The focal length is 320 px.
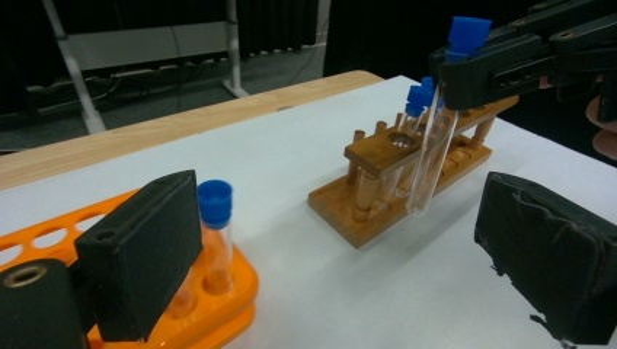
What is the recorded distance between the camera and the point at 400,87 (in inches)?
21.71

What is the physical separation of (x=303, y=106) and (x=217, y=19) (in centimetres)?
186.8

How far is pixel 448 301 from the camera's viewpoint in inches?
9.33

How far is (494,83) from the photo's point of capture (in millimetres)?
137

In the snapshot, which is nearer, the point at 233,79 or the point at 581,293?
the point at 581,293

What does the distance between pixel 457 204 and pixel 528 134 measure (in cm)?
23.5

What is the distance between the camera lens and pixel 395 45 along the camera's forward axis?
3.873 feet

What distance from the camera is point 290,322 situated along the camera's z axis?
0.705 ft

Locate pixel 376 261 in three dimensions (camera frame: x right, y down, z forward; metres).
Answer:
(0.056, 0.071, 0.261)

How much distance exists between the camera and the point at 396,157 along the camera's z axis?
22.9 centimetres

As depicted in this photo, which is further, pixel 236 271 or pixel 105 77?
pixel 105 77

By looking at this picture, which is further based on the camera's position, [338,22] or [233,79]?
[233,79]

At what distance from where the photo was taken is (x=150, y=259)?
0.069 m

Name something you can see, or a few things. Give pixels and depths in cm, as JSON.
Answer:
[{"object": "held tube", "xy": [434, 153], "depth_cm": 17.1}, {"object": "wooden rack", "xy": [379, 156], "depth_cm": 22.8}, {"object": "orange rack", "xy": [219, 298], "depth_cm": 17.2}]

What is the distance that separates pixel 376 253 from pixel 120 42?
163.4cm

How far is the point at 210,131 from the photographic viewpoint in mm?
392

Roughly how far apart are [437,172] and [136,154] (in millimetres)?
308

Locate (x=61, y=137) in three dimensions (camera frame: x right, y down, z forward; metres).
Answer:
(-1.119, -0.171, 1.421)
